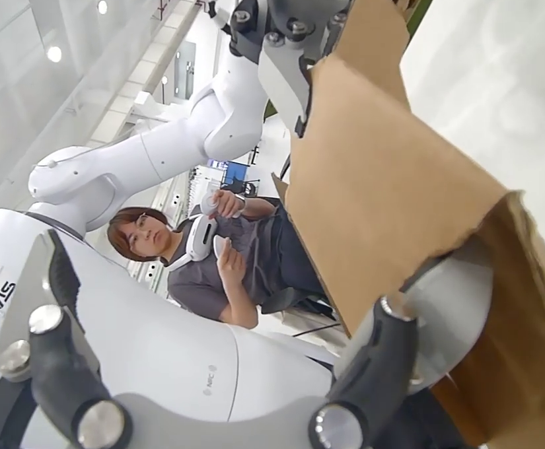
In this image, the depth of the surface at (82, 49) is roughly 15.6 ft.
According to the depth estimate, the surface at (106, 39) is 17.2 ft from the camera.
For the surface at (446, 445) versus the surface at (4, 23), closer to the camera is the surface at (446, 445).
